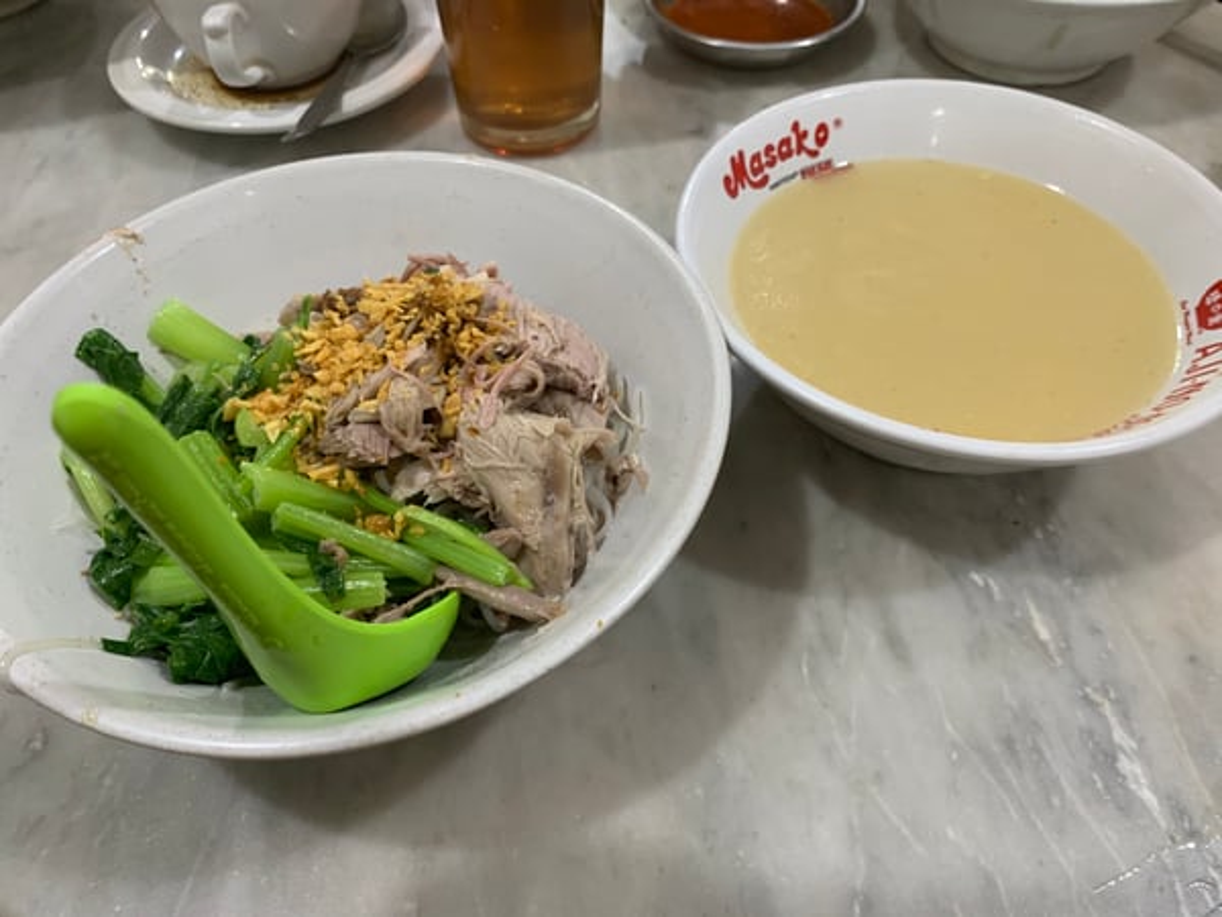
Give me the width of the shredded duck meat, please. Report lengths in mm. 68 mm
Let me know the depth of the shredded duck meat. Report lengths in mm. I'd say 352 mm.
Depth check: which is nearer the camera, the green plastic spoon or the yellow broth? Should be the green plastic spoon.
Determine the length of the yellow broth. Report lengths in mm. It measures roughly 158 mm.
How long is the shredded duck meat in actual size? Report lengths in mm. Around 113 mm long.
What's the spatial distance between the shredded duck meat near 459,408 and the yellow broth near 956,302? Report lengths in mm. That's roughly 183 mm.
